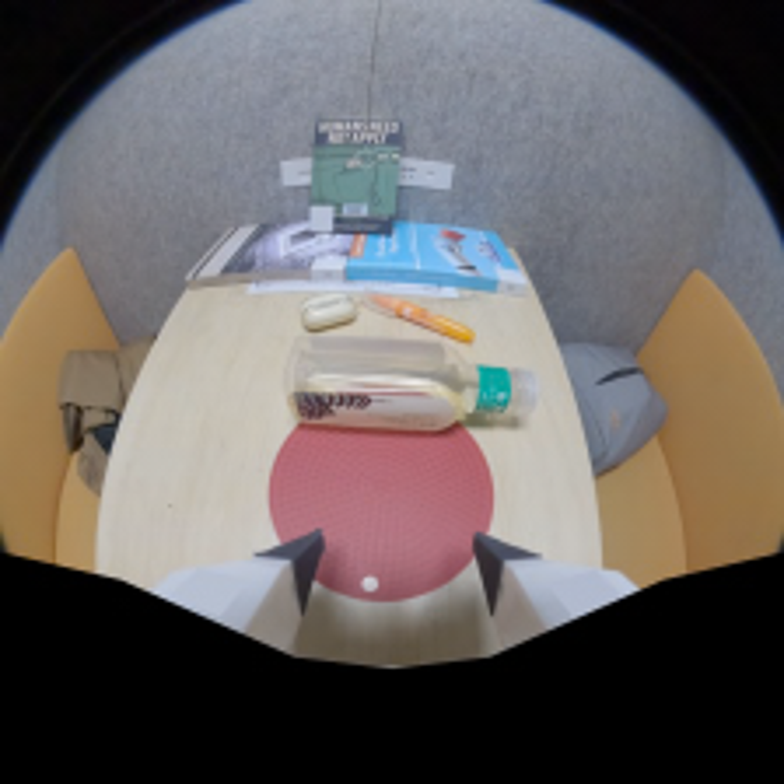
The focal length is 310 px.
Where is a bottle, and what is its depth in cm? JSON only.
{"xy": [330, 379], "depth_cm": 21.3}
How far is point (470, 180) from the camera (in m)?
0.415
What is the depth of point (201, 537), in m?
0.183
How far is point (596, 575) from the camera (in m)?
0.065
